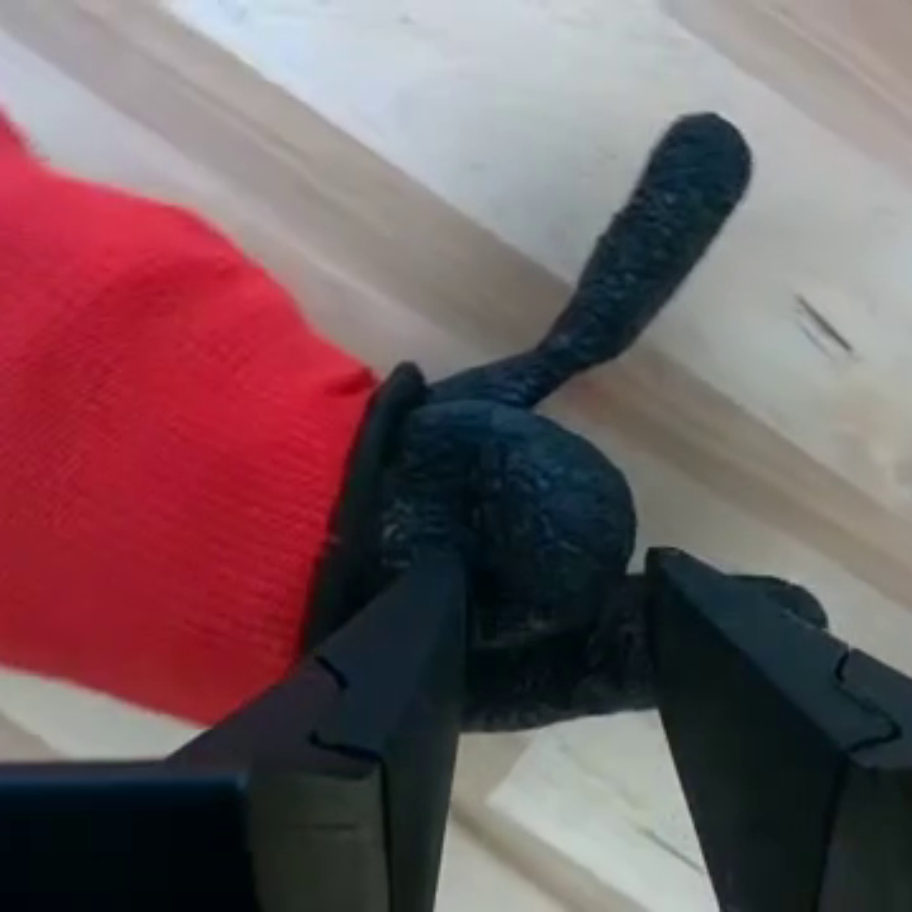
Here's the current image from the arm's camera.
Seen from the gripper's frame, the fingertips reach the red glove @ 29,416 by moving 2.8 inches left, 0.9 inches up and 0.2 inches forward.
